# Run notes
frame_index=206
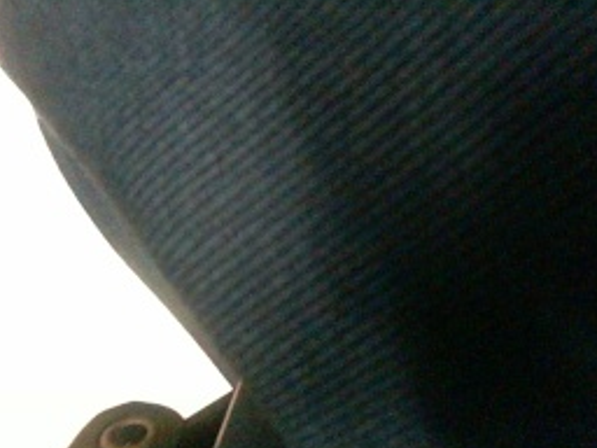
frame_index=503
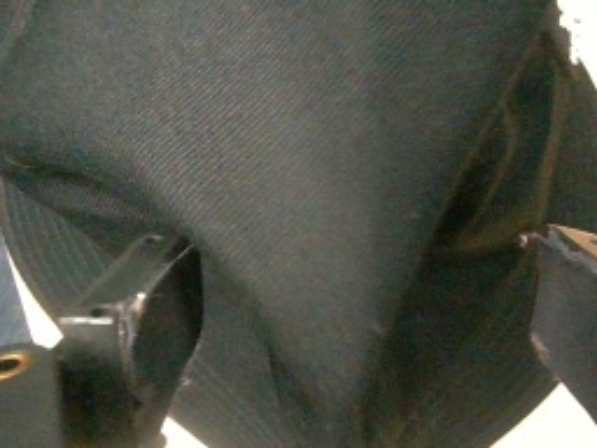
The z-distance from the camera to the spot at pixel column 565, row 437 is 32 cm.
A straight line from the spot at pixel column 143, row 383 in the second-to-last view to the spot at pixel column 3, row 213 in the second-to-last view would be 8 cm long.
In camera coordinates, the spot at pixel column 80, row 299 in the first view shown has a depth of 20 cm.
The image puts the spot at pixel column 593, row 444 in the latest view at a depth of 32 cm.
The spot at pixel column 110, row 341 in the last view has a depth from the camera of 7 cm.
